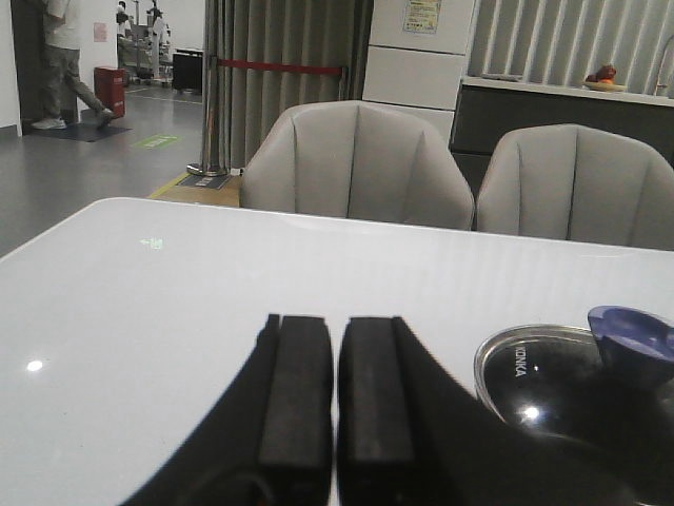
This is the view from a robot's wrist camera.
- Estimate depth: the point at (489, 424). Give it in mm.
- around 73mm
- Estimate depth: the point at (490, 455). Give it in mm.
- around 67mm
- Estimate depth: the point at (653, 412). Give it in mm.
- around 286mm
- Estimate depth: the point at (585, 161). Give it in mm.
- around 1163mm
- Estimate depth: the point at (24, 410). Give it in mm.
- around 378mm
